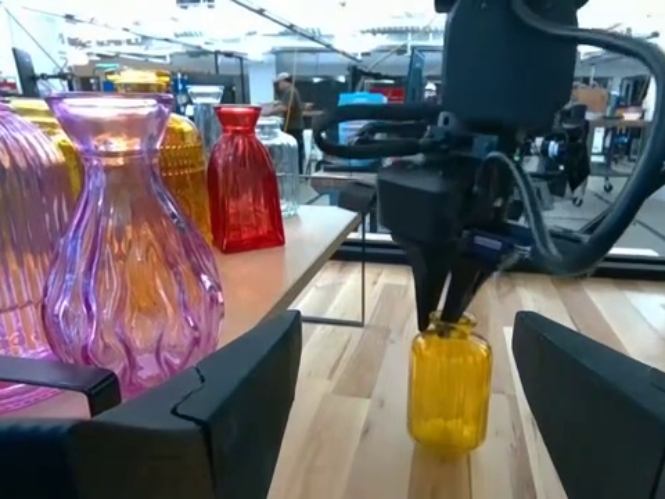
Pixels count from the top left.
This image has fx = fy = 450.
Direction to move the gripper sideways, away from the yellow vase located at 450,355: left.
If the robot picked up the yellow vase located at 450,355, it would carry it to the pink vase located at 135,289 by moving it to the left in the frame.
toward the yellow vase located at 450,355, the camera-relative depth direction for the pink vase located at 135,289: farther
